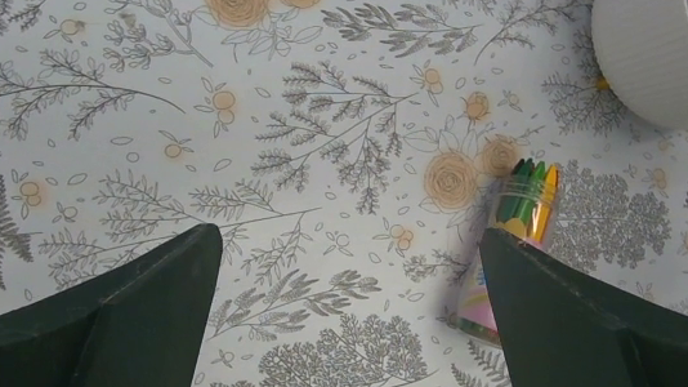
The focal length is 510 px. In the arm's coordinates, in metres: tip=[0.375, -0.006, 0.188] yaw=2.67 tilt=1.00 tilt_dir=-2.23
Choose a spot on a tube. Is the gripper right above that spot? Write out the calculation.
Tube: pixel (519, 207)
Going straight down, the gripper lands at: (274, 230)
Offset right in the picture ≈ 0.149 m
Offset up in the picture ≈ 0.015 m
Picture right, in the arm's axes = (cos(yaw), sin(yaw)) = (cos(2.67), sin(2.67)) = (-0.891, 0.454)
Picture up, in the arm's axes = (-sin(yaw), cos(yaw)) = (-0.454, -0.891)
Move = offset right · picture right + offset up · picture up = 0.149 · (-0.891, 0.454) + 0.015 · (-0.454, -0.891) = (-0.140, 0.054) m
New position = tip + move = (0.375, -0.006) + (-0.140, 0.054) = (0.235, 0.048) m
Length of the move = √((-0.140)² + 0.054²) = 0.150 m
Lined up (within 0.02 m)? 0.150 ≥ 0.02, so no
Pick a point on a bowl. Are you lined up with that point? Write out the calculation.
Bowl: pixel (673, 43)
Going straight down, the gripper lands at: (274, 230)
Offset right in the picture ≈ 0.221 m
Offset up in the picture ≈ 0.113 m
Picture right, in the arm's axes = (cos(yaw), sin(yaw)) = (cos(2.67), sin(2.67)) = (-0.891, 0.454)
Picture up, in the arm's axes = (-sin(yaw), cos(yaw)) = (-0.454, -0.891)
Move = offset right · picture right + offset up · picture up = 0.221 · (-0.891, 0.454) + 0.113 · (-0.454, -0.891) = (-0.248, 0.000) m
New position = tip + move = (0.375, -0.006) + (-0.248, 0.000) = (0.127, -0.006) m
Length of the move = √((-0.248)² + 0.000²) = 0.248 m
Lined up (within 0.02 m)? 0.248 ≥ 0.02, so no
